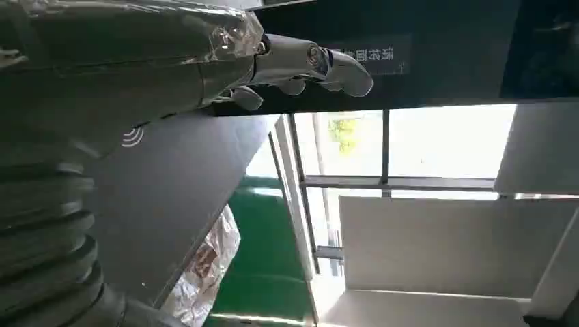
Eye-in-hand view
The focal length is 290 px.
Is the point at (386, 171) nearer to the camera than the point at (528, 148), or the other way round? Answer: The point at (528, 148).
Which is nearer to us in this shot, the point at (268, 18) or the point at (532, 146)? Answer: The point at (268, 18).
Tell me the distance from the viewpoint to the point at (470, 54). Report lengths in centimetres. Round it. Answer: 33 centimeters.
Estimate how far from the lens the point at (287, 16) is. Report lengths in centimetres. Round it. Answer: 36 centimeters.
I need the actual distance from the point at (528, 148) to the point at (287, 16), not the on-screen one. Report lengths in centimetres. Round it. Answer: 247 centimeters.
Measure how far the point at (532, 146) and the point at (386, 171) are from each other. Report lengths in centimetres. Round it. Answer: 113 centimeters.
What's the camera's distance to the point at (515, 90)? Report lengths in centimetres. Round it. Answer: 34 centimeters.
